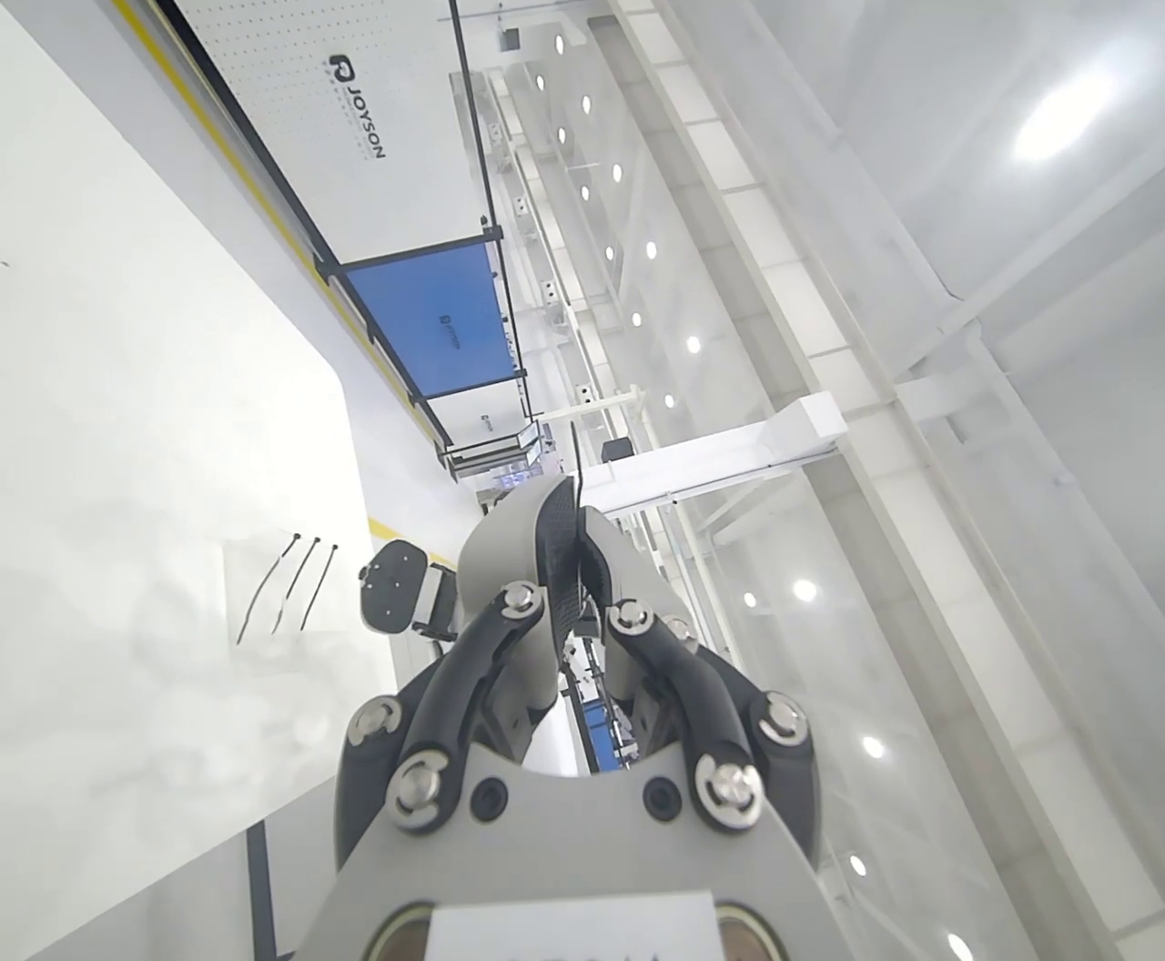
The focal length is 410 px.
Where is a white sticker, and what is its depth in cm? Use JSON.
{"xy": [641, 925], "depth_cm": 4.5}
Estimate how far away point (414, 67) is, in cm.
166.5
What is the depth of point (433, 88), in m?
1.75
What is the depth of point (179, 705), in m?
0.27
